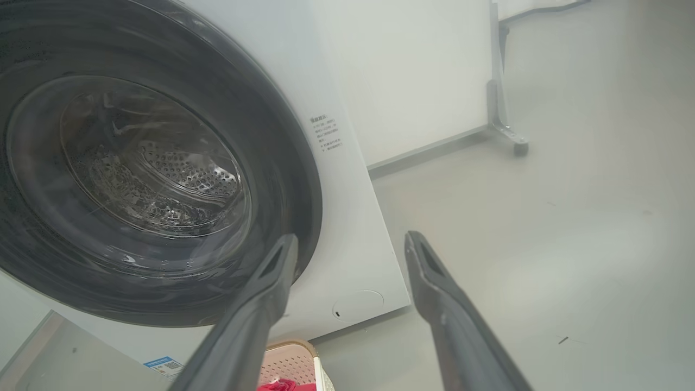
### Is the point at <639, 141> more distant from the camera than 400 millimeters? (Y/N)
Y

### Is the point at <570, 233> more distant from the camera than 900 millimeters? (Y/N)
N

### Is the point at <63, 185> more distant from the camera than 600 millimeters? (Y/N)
N

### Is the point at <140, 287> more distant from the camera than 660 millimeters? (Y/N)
N

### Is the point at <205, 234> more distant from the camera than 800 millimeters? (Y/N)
N

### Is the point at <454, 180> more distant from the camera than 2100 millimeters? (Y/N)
N

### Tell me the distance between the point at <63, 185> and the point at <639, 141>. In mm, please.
1055 millimeters

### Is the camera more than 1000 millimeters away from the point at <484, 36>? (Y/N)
N

